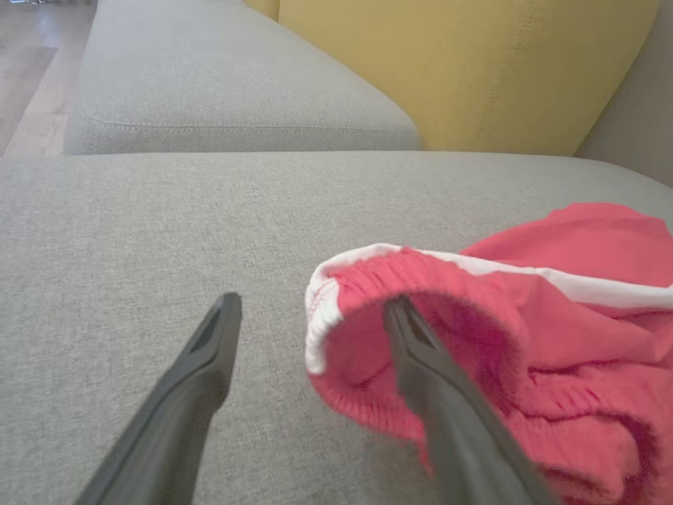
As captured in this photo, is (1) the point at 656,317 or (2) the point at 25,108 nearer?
(1) the point at 656,317

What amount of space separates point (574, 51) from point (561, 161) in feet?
0.63

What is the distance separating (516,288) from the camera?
13.8 cm

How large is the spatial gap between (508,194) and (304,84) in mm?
398

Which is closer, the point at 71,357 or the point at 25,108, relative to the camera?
the point at 71,357

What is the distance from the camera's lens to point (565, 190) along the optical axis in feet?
1.35

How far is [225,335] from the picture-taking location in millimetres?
85

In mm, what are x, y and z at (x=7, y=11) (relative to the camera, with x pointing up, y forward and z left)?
(1585, 2168, 2138)

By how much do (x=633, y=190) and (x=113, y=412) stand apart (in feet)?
1.99

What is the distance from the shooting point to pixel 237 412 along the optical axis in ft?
0.47

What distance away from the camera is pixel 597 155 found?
75.5 centimetres

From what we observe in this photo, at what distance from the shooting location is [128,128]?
17.52 inches

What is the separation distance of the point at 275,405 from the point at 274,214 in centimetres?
14.3

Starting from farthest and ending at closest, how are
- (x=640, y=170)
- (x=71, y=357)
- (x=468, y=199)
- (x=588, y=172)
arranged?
(x=640, y=170)
(x=588, y=172)
(x=468, y=199)
(x=71, y=357)

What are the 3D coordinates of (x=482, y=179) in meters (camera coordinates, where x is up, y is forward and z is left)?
(0.074, 0.384, -0.149)

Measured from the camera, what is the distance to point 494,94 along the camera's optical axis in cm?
60.6

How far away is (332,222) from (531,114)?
53.9 centimetres

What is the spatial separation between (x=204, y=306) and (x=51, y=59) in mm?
2065

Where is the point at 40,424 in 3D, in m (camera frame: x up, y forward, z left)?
(-0.065, 0.123, 0.112)

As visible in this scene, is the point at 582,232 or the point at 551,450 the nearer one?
the point at 551,450

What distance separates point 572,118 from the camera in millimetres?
677

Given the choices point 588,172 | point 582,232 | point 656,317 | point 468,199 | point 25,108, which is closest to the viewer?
point 656,317

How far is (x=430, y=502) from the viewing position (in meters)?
0.13
